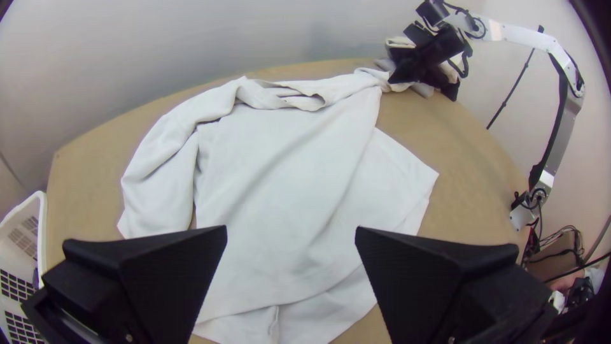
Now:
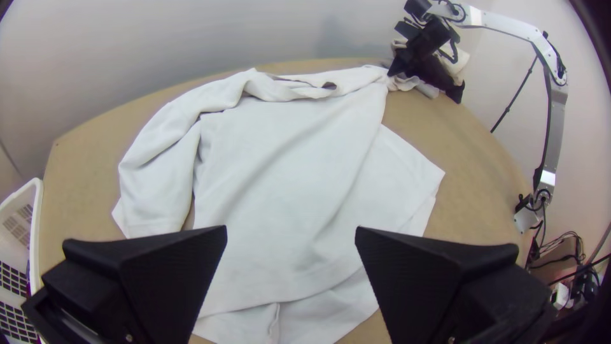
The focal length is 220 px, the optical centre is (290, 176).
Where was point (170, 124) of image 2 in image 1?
[168, 136]
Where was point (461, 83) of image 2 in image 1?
[456, 81]
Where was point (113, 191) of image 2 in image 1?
[117, 204]
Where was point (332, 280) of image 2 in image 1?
[327, 283]
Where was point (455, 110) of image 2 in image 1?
[450, 108]
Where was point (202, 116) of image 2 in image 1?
[199, 126]
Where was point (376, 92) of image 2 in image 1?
[370, 95]
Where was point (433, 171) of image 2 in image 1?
[426, 173]
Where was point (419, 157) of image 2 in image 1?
[413, 158]
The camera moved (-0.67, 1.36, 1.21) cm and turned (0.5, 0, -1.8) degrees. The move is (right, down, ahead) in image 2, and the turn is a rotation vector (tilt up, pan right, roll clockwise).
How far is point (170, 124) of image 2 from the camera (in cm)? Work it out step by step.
In image 1: (168, 136)
Lens distortion: too large to triangulate
Depth by eye ~ 29.6 cm
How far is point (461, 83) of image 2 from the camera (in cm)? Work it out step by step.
In image 1: (456, 81)
Lens distortion: too large to triangulate
Depth by eye ~ 51.5 cm
